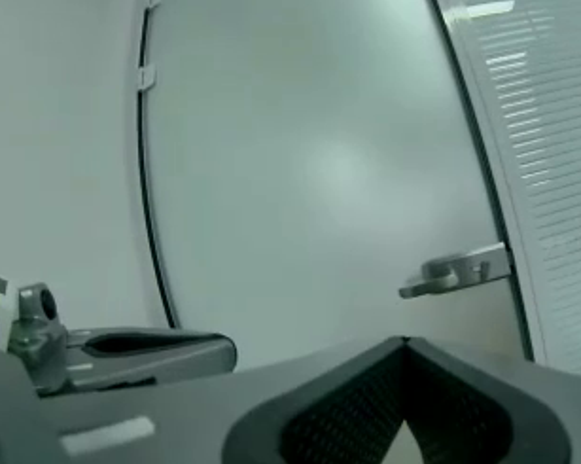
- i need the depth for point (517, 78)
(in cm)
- 38.6 cm
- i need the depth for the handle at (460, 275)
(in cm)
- 46.4 cm
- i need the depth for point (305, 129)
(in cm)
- 61.0 cm
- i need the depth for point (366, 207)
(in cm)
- 56.0 cm
